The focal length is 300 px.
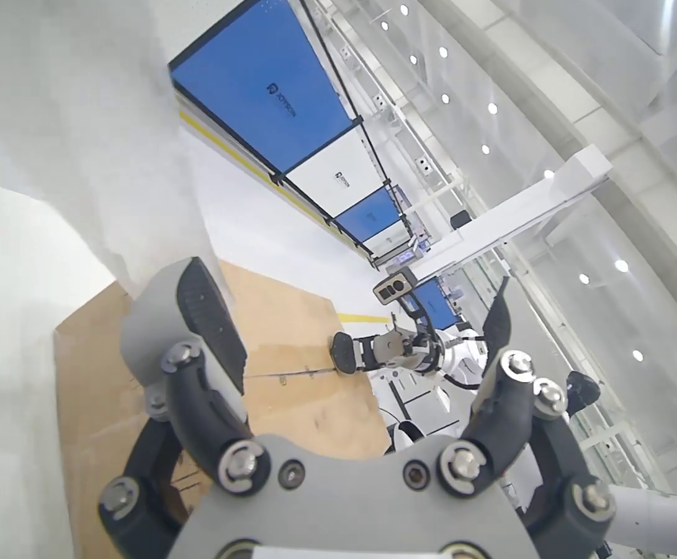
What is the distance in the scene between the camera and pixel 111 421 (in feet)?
0.736

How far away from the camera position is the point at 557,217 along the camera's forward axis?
26.978 feet

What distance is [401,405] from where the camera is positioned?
10.177 ft

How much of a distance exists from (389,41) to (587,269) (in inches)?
361.47

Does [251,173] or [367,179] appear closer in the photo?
[251,173]

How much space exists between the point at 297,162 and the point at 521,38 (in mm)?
8102

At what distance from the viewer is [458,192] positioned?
8618mm

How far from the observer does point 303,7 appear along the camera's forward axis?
1920mm

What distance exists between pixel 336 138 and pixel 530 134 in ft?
24.789

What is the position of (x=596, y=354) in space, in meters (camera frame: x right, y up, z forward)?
(6.931, -2.065, 7.439)

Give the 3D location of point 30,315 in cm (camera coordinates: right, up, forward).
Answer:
(-28.8, -3.4, 27.4)

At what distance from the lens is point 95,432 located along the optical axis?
0.754ft

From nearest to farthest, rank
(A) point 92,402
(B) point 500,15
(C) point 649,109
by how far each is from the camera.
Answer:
(A) point 92,402 < (C) point 649,109 < (B) point 500,15

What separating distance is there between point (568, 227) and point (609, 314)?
2.640 metres

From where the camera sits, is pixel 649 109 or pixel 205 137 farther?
pixel 649 109

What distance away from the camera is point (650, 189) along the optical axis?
554.7cm

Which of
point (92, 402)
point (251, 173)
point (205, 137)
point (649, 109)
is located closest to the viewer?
point (92, 402)

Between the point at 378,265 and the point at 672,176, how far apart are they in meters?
6.697

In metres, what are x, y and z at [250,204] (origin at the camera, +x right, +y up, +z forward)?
(-0.730, 0.623, 2.462)

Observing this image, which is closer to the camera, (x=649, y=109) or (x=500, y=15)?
(x=649, y=109)

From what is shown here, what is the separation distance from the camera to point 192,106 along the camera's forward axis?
2219mm

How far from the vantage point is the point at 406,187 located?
8371 millimetres

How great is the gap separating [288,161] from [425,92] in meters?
8.208
